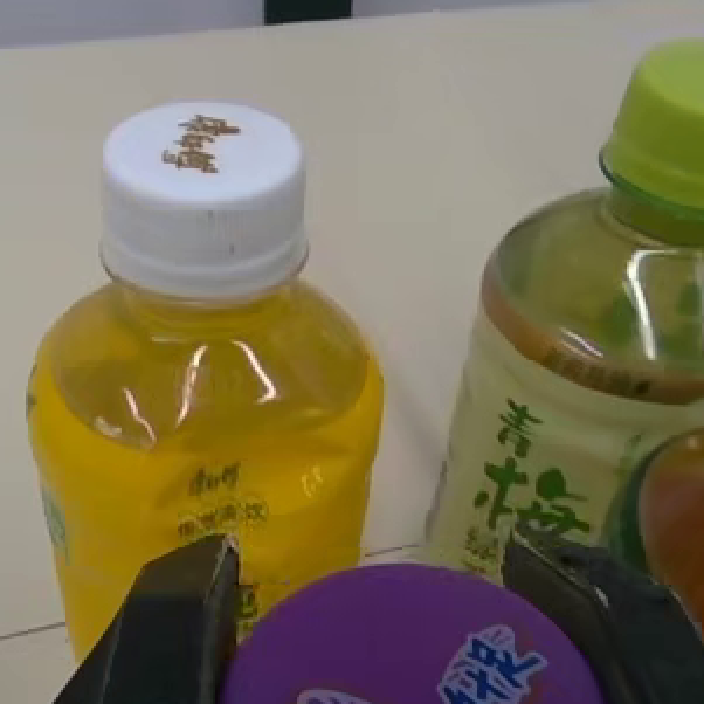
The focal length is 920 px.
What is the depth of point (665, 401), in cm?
16.2
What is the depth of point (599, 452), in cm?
17.2
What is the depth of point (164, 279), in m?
0.127
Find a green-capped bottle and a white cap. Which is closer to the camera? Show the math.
Green-capped bottle: at (642, 321), depth ≈ 16.2 cm
White cap: at (204, 178), depth ≈ 12.3 cm
Comparison: 12.3 < 16.2
Closer: white cap
